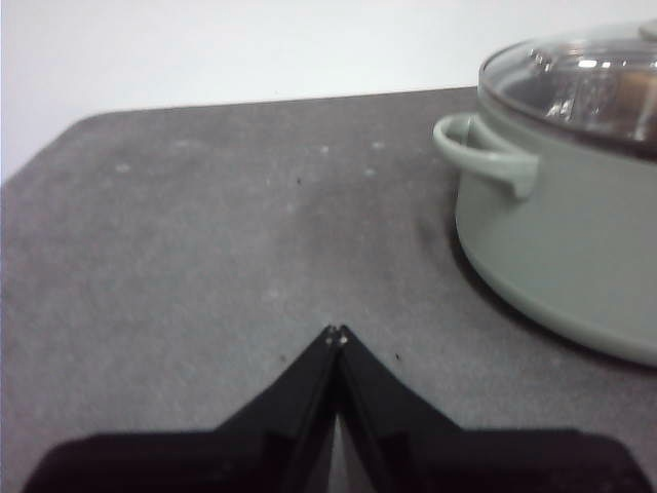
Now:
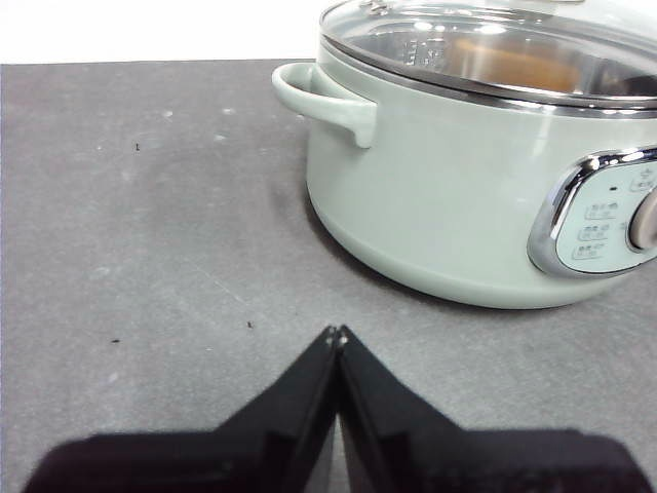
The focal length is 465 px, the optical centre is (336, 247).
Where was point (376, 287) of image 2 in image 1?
[524, 332]
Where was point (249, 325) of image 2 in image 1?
[397, 357]
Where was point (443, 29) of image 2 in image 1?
[610, 65]
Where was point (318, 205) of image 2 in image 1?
[467, 246]
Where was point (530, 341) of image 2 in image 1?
out of view
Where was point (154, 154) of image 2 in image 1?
[313, 188]
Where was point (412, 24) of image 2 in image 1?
[576, 62]
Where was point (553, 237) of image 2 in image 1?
out of view
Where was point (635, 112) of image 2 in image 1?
out of view
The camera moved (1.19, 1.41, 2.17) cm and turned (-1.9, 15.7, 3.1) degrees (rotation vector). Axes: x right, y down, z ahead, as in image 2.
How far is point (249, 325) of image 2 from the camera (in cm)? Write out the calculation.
In image 1: (397, 357)
Lens distortion: small
Corrected for the turn = (397, 357) rotated by (1.9, -15.7, -3.1) degrees = (274, 341)
Disparity in x = 274 - 249 = 25 px
Pixels from centre = 274 - 336 = -62 px
Depth = (focal length * move right - pixels from centre * move ahead) / disparity = (465 * 1.19 - (-62) * 2.17) / 25 = (553.35 - (-134.54)) / 25 = 687.89 / 25 = 27.5 cm
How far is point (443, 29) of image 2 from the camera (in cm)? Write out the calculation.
In image 1: (610, 65)
Lens distortion: small
Corrected for the turn = (610, 65) rotated by (1.9, -15.7, -3.1) degrees = (452, 58)
Disparity in y = 58 - 29 = 29 px
Pixels from centre = 58 - 247 = -189 px
Depth = (focal length * move down - pixels from centre * move ahead) / disparity = (465 * 1.41 - (-189) * 2.17) / 29 = (655.65 - (-410.13)) / 29 = 1065.78 / 29 = 36.8 cm
